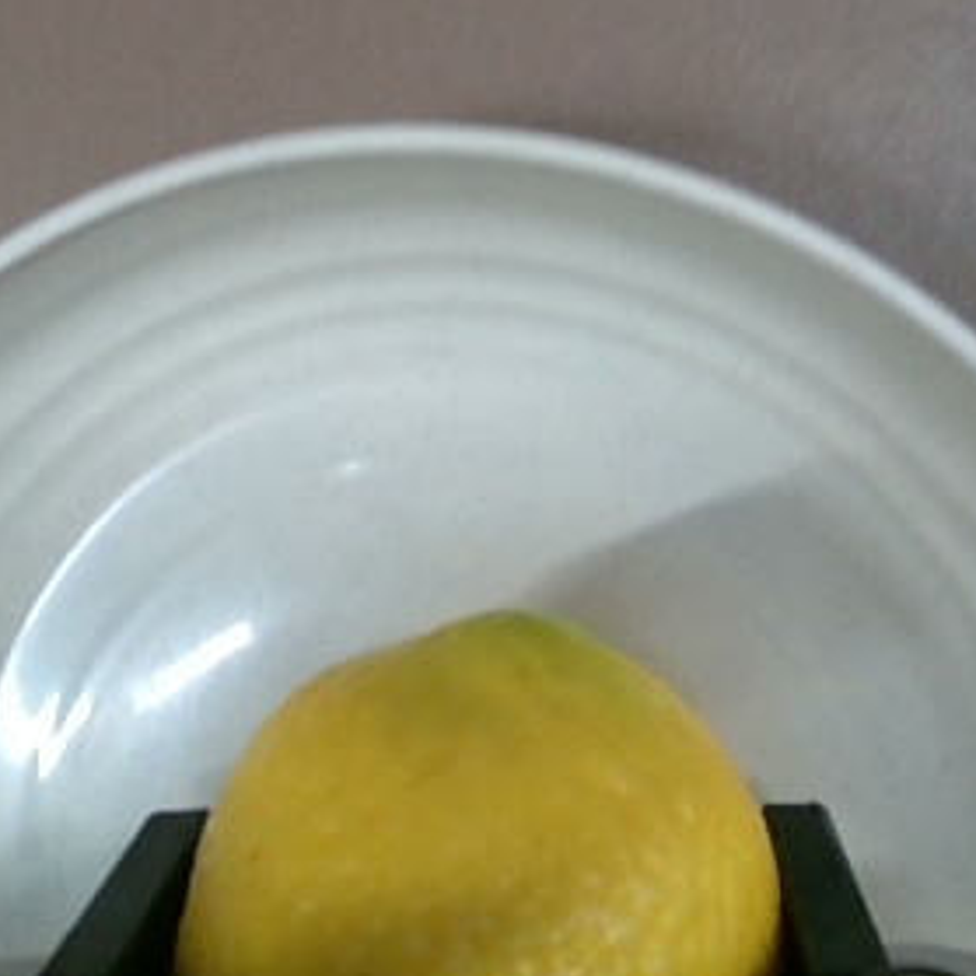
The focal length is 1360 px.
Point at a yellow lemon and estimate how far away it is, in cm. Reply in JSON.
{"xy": [477, 921], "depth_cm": 11.2}
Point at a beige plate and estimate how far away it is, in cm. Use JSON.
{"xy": [435, 358], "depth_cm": 17.3}
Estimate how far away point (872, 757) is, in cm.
16.9
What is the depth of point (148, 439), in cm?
17.8
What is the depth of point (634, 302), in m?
0.17
